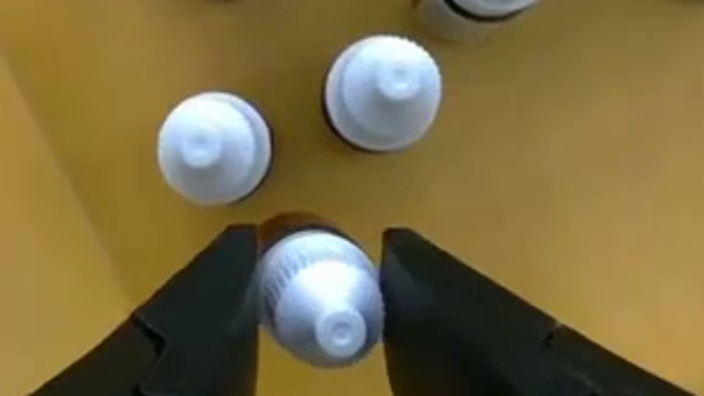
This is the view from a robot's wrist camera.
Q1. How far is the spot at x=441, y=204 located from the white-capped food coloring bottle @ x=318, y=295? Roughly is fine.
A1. 6 cm

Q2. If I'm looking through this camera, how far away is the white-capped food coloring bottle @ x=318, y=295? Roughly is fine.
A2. 10 cm

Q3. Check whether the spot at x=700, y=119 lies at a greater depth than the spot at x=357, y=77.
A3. Yes

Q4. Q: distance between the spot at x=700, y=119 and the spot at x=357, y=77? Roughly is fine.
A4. 8 cm

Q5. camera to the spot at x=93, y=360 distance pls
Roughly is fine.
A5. 6 cm

